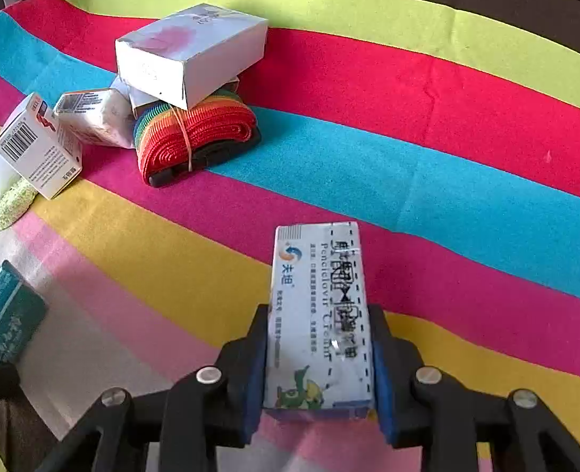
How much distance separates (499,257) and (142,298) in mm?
174

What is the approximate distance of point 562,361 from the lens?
101 mm

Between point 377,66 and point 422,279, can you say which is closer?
point 422,279

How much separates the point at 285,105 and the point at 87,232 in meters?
0.158

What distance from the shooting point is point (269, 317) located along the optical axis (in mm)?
108

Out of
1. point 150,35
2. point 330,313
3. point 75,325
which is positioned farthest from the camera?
point 150,35

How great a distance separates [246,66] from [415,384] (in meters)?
0.217

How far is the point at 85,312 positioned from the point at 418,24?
260mm

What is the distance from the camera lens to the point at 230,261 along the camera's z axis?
0.155 metres

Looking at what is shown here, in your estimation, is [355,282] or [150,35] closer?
[355,282]

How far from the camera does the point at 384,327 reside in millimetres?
99

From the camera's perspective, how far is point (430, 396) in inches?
2.57

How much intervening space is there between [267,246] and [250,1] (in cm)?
20.1

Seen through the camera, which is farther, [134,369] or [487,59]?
[487,59]

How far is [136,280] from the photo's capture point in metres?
0.152

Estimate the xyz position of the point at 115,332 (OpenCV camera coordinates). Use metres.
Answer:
(-0.083, 0.045, 0.135)

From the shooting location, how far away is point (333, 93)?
20.8 cm

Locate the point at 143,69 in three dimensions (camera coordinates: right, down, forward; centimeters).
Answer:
(-9.4, -10.3, 17.2)

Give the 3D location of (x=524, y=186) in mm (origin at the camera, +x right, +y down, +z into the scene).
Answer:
(134, -29, 153)

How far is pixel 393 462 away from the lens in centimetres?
9.2

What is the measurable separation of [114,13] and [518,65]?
15.47 inches

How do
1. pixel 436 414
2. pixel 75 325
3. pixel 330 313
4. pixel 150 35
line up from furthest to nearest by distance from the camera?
pixel 150 35
pixel 75 325
pixel 330 313
pixel 436 414

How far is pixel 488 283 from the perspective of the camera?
0.131 metres
